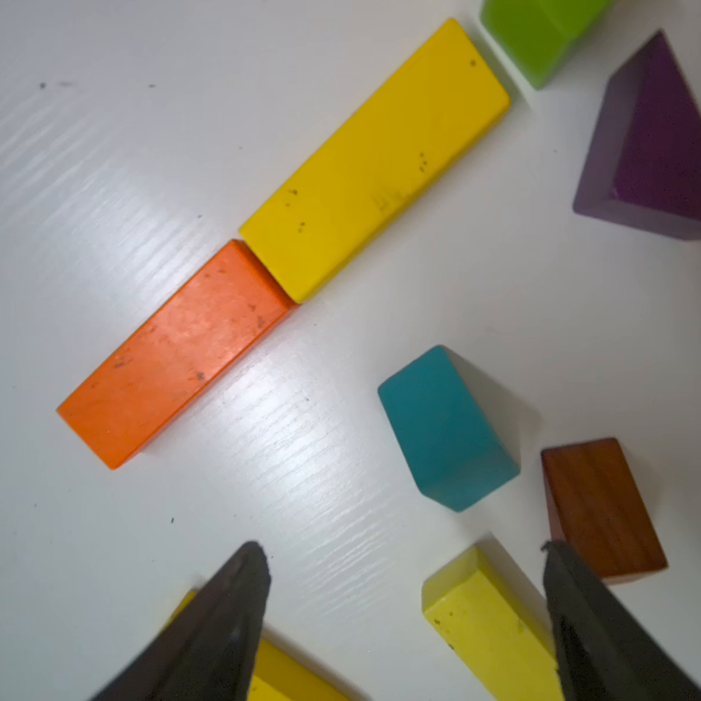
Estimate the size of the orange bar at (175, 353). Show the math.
Real span ≈ 9.0 cm
Edges: (83, 439), (266, 270)
Apparent span = sqrt((266 - 83)^2 + (439 - 270)^2) = 249 px
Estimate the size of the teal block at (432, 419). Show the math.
Real span ≈ 5.2 cm
Edges: (402, 369), (481, 498)
Apparent span = sqrt((481 - 402)^2 + (498 - 369)^2) = 151 px
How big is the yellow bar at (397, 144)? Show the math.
Real span ≈ 9.1 cm
Edges: (270, 272), (482, 60)
Apparent span = sqrt((482 - 270)^2 + (272 - 60)^2) = 300 px
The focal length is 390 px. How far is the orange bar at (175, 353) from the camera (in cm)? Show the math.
Depth = focal length * real span / apparent span = 390 * 9.0 / 249 = 14.1 cm
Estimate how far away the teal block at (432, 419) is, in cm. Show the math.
Depth = focal length * real span / apparent span = 390 * 5.2 / 151 = 13.4 cm
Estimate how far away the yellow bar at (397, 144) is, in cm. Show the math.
Depth = focal length * real span / apparent span = 390 * 9.1 / 300 = 11.8 cm
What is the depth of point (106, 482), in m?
0.160
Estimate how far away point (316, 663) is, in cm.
17.5
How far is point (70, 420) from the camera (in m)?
0.142
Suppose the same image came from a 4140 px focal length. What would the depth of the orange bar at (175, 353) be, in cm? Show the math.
Depth = focal length * real span / apparent span = 4140 * 9.0 / 249 = 149.6 cm
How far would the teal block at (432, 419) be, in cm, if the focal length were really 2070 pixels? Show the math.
Depth = focal length * real span / apparent span = 2070 * 5.2 / 151 = 71.3 cm
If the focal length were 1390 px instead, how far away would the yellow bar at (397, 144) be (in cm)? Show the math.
Depth = focal length * real span / apparent span = 1390 * 9.1 / 300 = 42.2 cm
